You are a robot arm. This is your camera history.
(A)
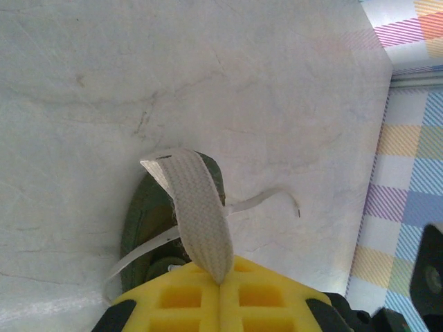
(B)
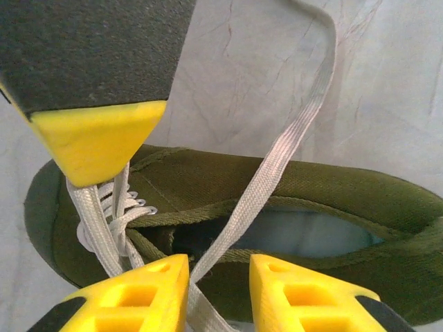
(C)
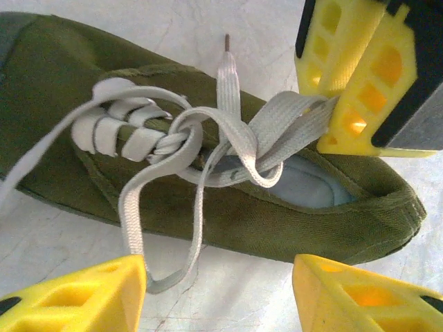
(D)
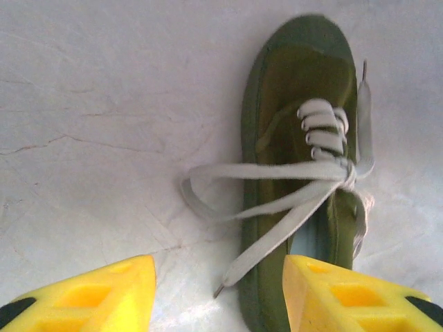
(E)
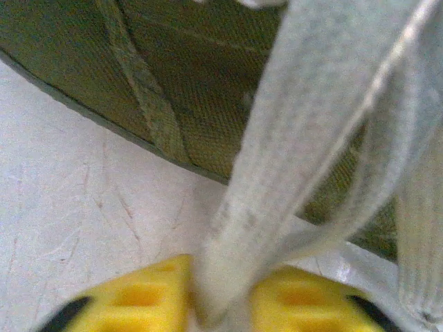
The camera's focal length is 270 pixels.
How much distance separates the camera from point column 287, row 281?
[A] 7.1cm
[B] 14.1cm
[A] 7.1cm
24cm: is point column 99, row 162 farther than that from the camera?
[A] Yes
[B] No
[B] No
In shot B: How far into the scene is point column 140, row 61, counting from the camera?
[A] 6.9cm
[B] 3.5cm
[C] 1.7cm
[A] 6.9cm
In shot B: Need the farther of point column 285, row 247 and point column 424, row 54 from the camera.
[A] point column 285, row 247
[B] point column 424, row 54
[B] point column 424, row 54
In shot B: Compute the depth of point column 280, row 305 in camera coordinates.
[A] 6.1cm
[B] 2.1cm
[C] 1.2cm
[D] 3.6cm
[A] 6.1cm
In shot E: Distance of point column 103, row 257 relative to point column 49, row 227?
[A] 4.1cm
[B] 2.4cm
[B] 2.4cm
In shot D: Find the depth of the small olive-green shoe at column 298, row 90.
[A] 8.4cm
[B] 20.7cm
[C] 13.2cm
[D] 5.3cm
[B] 20.7cm
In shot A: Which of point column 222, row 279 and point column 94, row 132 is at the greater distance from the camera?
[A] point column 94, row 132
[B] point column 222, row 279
[A] point column 94, row 132
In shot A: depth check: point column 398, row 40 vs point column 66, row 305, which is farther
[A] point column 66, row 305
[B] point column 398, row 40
[B] point column 398, row 40
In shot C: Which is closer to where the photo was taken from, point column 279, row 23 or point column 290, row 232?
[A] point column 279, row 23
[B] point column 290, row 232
[B] point column 290, row 232
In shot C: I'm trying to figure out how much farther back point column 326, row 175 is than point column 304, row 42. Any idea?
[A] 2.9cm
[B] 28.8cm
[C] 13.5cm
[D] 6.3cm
[A] 2.9cm
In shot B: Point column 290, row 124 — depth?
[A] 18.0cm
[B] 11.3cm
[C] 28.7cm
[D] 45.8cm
[A] 18.0cm
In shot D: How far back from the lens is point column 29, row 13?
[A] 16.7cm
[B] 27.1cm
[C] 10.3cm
[A] 16.7cm
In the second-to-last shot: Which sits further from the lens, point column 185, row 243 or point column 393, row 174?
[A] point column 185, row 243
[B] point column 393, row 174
[B] point column 393, row 174
